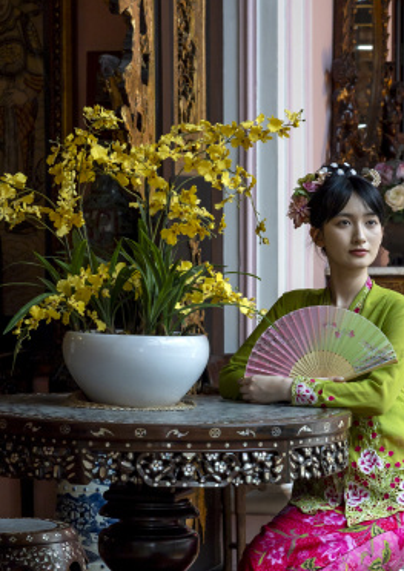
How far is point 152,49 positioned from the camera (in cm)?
860

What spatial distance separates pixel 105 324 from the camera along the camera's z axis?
577 cm

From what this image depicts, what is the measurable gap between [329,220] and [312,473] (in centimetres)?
107

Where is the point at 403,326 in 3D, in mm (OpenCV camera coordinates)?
(457, 92, 6131)

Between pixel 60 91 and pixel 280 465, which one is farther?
pixel 60 91

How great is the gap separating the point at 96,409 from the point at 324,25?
515 cm

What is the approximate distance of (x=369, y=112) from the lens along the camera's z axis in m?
11.4

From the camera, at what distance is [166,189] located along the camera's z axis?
5.80 metres

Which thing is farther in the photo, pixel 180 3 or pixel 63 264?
pixel 180 3

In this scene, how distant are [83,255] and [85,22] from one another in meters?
3.89

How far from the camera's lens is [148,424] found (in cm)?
509

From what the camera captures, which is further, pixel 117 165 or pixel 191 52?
pixel 191 52

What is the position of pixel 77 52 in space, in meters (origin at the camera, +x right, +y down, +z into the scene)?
(-0.45, -0.83, 9.69)

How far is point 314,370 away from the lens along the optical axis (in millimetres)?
5945

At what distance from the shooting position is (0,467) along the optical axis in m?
5.24

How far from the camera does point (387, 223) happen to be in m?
11.8

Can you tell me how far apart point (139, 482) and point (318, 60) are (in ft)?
17.9

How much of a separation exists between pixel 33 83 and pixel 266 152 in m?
0.91

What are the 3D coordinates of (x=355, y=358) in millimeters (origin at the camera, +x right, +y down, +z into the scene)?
(336, 159, 5896)

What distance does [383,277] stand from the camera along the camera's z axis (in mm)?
10781

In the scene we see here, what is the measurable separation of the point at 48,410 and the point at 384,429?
97 cm
